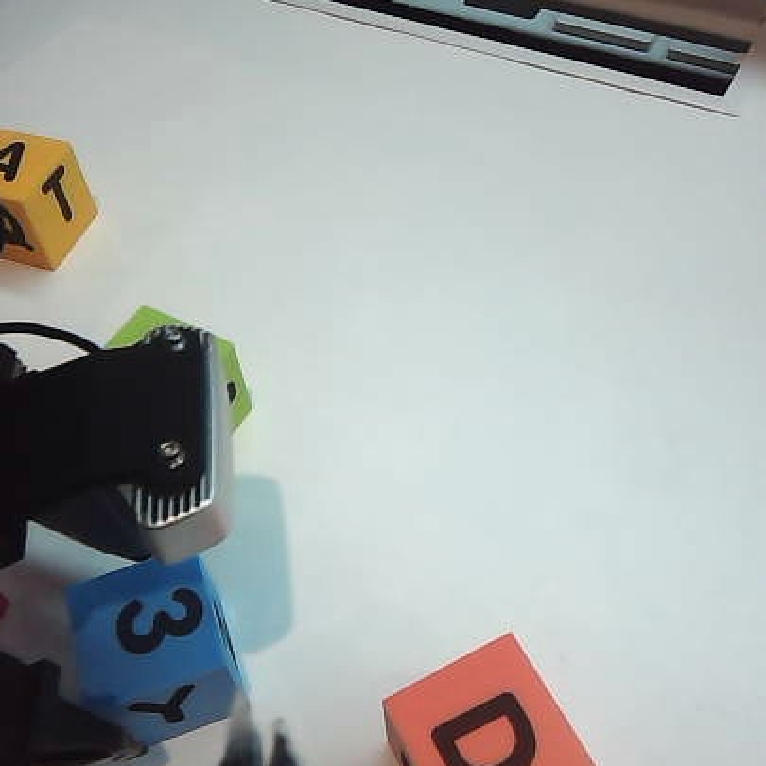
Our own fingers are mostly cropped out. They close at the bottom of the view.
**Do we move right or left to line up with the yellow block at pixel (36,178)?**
From the hand's current position, the yellow block at pixel (36,178) is to the left.

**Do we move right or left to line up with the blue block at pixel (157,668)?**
From the hand's current position, the blue block at pixel (157,668) is to the left.

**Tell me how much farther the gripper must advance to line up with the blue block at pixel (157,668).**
Ignoring sideways offset, the blue block at pixel (157,668) is ahead of the fingertips along the gripper's axis by 14.7 centimetres.

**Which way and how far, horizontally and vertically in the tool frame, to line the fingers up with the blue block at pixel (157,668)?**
Aligning the claw with the blue block at pixel (157,668) in the end effector's frame takes 5.9 centimetres to the left and 14.8 centimetres down.

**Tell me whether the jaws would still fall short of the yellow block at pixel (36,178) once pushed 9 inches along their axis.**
yes

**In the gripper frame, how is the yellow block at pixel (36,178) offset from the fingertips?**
The TCP reaches the yellow block at pixel (36,178) after a tool-frame translation of 16.2 centimetres to the left, 4.8 centimetres down and 39.2 centimetres forward.

